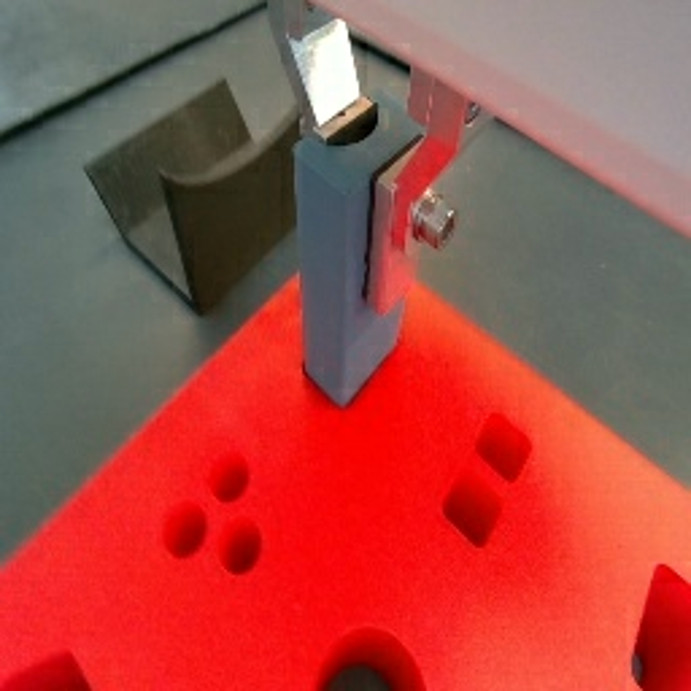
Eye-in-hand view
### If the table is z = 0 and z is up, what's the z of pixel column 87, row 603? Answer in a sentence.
Relative to the table, the height of pixel column 87, row 603 is 5.0 centimetres.

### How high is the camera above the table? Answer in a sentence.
The camera is 19.7 centimetres above the table.

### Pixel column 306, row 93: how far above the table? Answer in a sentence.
Measured up from the table, pixel column 306, row 93 is at 13.5 centimetres.

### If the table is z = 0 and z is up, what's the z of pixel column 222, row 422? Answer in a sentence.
Pixel column 222, row 422 is 5.0 centimetres above the table.

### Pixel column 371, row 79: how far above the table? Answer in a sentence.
Relative to the table, the height of pixel column 371, row 79 is 0.0 centimetres.

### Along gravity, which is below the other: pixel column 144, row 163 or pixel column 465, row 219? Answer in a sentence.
The one that's lower is pixel column 465, row 219.

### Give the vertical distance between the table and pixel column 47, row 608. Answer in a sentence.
Relative to the table, the height of pixel column 47, row 608 is 5.0 centimetres.

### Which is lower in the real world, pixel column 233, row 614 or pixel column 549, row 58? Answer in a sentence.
Of pixel column 233, row 614 and pixel column 549, row 58, pixel column 233, row 614 is lower.

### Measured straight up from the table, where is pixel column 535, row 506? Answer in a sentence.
Pixel column 535, row 506 is 5.0 centimetres above the table.

